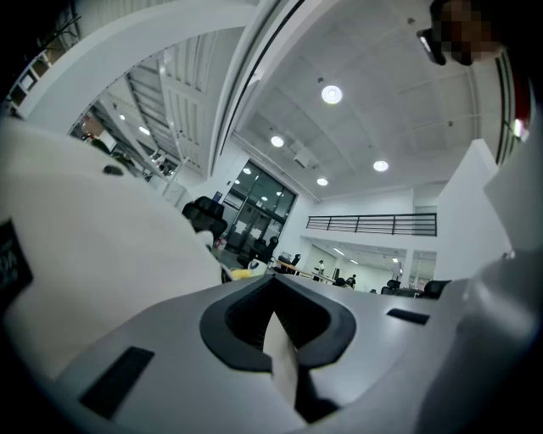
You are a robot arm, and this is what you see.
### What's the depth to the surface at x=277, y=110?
4.47m

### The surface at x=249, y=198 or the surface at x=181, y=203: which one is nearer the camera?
the surface at x=181, y=203

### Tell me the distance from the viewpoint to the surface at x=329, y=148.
5.07m

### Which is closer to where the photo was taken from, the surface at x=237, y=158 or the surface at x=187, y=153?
the surface at x=187, y=153

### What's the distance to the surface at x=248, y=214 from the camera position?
6.09m

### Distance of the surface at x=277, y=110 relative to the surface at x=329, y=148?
2.80m

